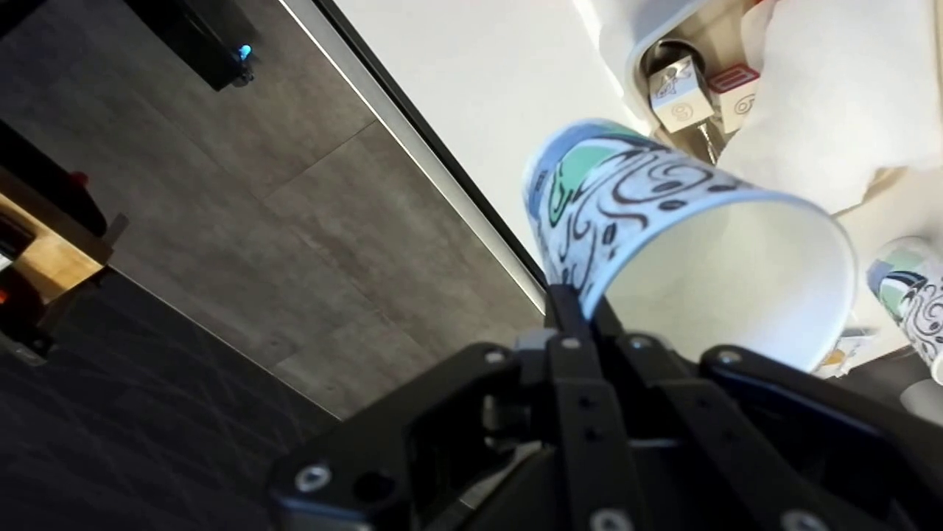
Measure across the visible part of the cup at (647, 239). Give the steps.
Real size ≈ 12.3 cm
Edges: (524, 189), (845, 320)
Size in the image = √((845 - 524)² + (320 - 189)²) = 347 px
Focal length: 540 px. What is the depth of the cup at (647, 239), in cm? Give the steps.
Distance from the camera = focal length · real size / size in the image = 540 · 12.3 / 347 = 19.1 cm
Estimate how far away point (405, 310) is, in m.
1.659
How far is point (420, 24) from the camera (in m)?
0.338
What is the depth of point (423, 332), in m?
1.731
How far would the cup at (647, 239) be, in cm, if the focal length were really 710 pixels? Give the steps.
Distance from the camera = focal length · real size / size in the image = 710 · 12.3 / 347 = 25.2 cm
